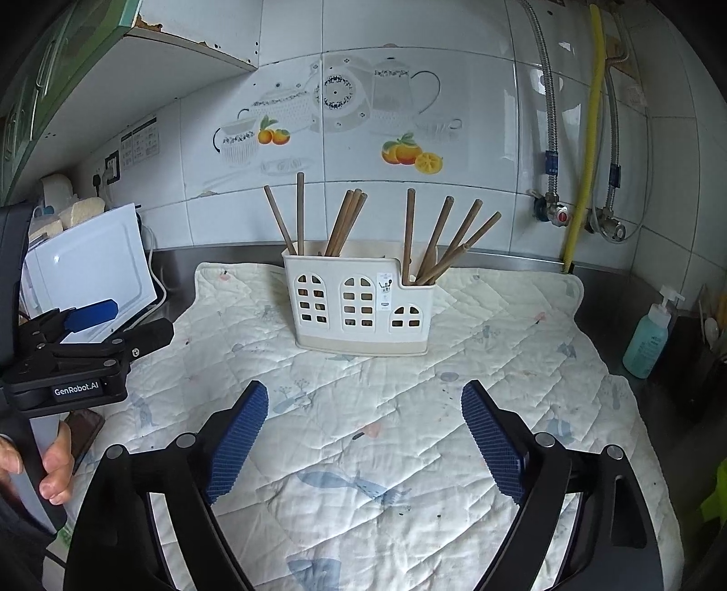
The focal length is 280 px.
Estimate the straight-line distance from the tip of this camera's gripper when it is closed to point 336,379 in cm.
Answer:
22.5

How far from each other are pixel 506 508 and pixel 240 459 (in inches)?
9.09

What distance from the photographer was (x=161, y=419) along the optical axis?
26.2 centimetres

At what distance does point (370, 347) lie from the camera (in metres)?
0.382

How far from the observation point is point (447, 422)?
279 millimetres

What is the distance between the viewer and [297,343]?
41.1 centimetres

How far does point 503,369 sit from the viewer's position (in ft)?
1.133

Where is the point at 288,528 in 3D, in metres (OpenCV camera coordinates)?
(-0.063, 0.186, 0.177)

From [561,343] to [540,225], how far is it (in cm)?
21.0

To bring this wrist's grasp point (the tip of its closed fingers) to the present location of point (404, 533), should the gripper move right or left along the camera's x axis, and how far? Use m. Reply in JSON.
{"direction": "right", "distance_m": 0.033}

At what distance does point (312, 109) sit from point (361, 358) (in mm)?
416

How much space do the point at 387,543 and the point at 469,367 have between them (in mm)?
251

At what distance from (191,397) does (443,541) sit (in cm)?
32.8

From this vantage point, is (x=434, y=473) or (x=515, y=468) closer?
(x=515, y=468)

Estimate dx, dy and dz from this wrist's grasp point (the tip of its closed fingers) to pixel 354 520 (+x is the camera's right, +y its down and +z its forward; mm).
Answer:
(-8, 142, 58)

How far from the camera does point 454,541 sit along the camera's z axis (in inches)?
6.30

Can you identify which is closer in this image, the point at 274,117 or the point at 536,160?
the point at 536,160

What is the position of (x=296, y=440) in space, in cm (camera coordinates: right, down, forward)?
(-6.8, 13.6, 26.2)

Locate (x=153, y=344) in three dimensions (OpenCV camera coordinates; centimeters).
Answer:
(-12.8, 2.2, 13.6)

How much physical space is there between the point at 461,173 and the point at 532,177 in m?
0.130

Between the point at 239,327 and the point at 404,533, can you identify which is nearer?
the point at 404,533

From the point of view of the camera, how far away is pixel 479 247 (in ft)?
1.498

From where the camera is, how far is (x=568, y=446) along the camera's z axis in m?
0.218

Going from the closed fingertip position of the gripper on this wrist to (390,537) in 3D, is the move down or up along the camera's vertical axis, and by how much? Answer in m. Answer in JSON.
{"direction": "down", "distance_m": 0.149}

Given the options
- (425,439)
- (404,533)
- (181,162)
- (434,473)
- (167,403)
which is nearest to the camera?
(404,533)

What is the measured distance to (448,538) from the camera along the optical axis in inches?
6.43

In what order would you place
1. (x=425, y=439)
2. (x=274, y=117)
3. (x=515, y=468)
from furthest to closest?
1. (x=274, y=117)
2. (x=425, y=439)
3. (x=515, y=468)
